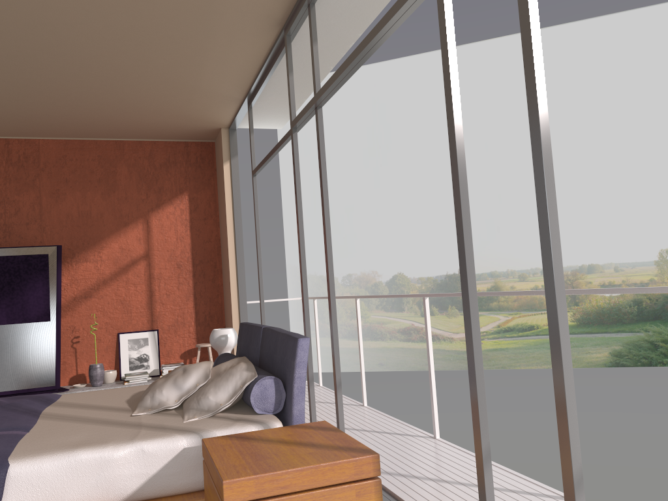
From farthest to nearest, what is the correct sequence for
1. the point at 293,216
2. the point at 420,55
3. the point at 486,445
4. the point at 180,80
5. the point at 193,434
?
1. the point at 293,216
2. the point at 420,55
3. the point at 180,80
4. the point at 193,434
5. the point at 486,445

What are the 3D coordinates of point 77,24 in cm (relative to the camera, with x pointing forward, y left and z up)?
(410, 182, 160)

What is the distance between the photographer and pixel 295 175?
4271mm

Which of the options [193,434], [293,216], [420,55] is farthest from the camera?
[293,216]

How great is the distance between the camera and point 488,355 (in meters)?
22.1

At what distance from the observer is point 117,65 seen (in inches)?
191

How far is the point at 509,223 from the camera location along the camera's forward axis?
2195 centimetres

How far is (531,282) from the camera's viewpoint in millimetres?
21605

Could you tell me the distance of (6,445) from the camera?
2.56m

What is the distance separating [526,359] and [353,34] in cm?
1924

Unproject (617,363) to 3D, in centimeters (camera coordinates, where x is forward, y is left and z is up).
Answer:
(2050, -1004, -399)

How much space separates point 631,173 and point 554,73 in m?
4.67

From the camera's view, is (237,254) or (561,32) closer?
(237,254)

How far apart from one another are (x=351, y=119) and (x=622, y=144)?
10.4m

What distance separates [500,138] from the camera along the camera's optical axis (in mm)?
22172

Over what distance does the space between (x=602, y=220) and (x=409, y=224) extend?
7.08 meters

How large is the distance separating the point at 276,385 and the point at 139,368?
4441 mm

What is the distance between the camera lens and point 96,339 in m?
6.76

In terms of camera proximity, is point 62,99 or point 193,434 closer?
point 193,434

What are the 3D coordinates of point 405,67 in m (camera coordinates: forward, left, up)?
(23.60, -2.91, 7.46)

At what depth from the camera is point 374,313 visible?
77.7 ft

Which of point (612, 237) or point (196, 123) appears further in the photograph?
point (612, 237)

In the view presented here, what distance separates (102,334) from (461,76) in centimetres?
1943
